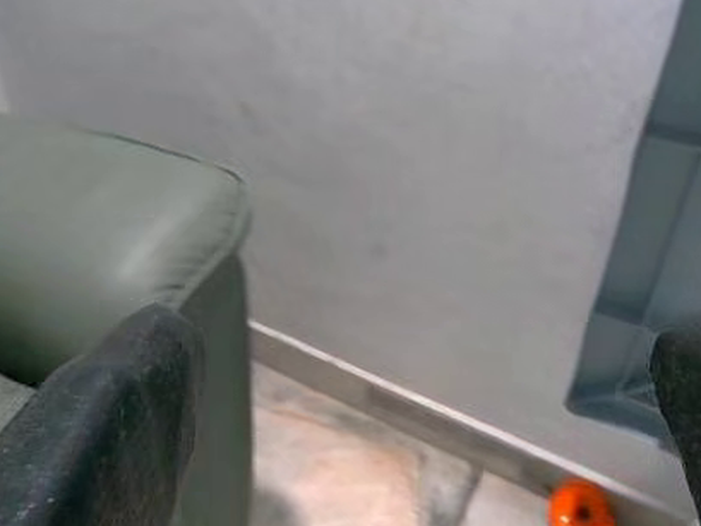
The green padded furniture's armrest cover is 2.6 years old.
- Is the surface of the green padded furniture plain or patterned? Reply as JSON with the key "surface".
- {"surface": "plain"}
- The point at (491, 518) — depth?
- The depth is 99.2 cm.
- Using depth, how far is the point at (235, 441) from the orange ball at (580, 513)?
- Approximately 51.5 cm.
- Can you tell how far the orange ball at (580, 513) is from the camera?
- Roughly 96.0 cm.
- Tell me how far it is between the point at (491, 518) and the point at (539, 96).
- My estimate is 60.2 cm.
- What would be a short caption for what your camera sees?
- Green armrest beside a pale wall
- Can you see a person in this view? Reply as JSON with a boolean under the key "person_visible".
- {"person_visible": false}
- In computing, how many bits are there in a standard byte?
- Eight bits
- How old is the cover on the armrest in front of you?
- The armrest cover is 2.6 years old.
